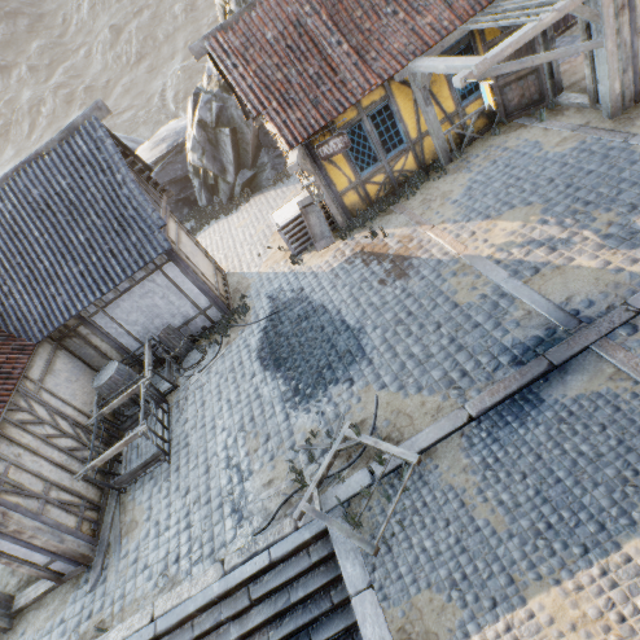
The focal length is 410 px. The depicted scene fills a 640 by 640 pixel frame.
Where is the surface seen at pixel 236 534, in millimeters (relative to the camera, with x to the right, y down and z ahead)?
(-1437, 3672, 7100)

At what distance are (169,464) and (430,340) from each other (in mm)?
6310

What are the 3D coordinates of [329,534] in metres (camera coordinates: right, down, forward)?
(0.15, 3.31, 6.43)

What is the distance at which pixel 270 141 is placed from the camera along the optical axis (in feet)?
61.1

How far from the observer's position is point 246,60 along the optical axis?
1060cm

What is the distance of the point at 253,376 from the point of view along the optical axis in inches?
388

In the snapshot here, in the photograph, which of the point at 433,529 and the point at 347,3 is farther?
the point at 347,3

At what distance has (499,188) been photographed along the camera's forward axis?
988 cm

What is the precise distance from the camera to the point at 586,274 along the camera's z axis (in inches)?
278

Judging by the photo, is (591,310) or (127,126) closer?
(591,310)

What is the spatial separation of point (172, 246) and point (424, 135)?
24.7ft

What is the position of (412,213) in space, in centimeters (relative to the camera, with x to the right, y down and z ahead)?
(247, -286, 1109)

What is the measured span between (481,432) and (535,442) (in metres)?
0.73

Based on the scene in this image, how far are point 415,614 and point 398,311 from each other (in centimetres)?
532

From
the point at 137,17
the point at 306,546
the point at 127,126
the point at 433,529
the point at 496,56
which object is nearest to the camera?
the point at 433,529

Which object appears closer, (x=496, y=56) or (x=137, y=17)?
(x=496, y=56)

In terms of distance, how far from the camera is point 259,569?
21.1 ft

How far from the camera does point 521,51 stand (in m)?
10.5

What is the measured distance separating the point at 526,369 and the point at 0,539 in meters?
9.51

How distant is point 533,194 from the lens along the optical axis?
9107 mm

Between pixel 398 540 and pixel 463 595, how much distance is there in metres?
1.02

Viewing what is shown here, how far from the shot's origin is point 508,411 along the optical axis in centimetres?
617

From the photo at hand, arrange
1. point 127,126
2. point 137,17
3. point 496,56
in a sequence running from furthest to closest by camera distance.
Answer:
point 137,17
point 127,126
point 496,56
